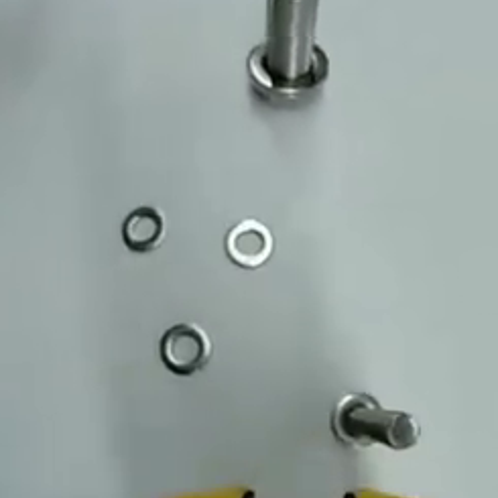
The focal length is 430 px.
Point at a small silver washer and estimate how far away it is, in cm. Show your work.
Location: (179, 362)
Edges: (185, 324), (185, 375)
Size in pixels = 375 - 324 = 51 px
Actual size ≈ 1.9 cm
Distance = focal length × actual size / size in pixels = 430 × 1.9 / 51 = 16.0 cm
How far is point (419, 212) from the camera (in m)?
0.173
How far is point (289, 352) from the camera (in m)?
0.160
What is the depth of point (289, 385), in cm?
15.7
